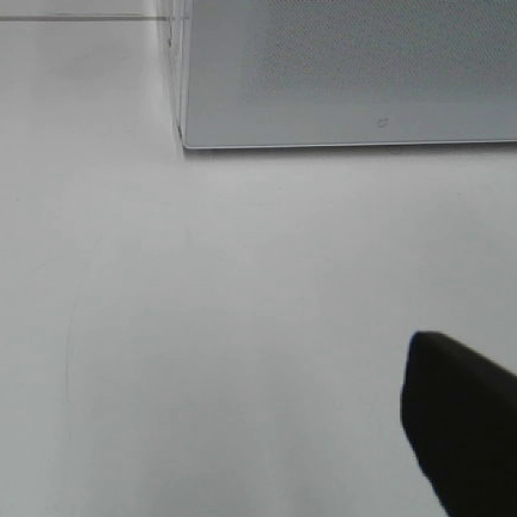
**Question:** How much do the fingers need to go left or right to get in line with the microwave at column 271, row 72 (m)? Just the number. Positive means left.
**Answer:** -0.080

**Question:** tcp to the microwave along the approach axis, how far
Answer in m. Just the number.
**Answer:** 0.388

**Question:** Estimate the vertical offset, in the gripper frame, from the end-effector axis to the microwave. Answer in m. Just the number. Count up as positive.
**Answer:** 0.046

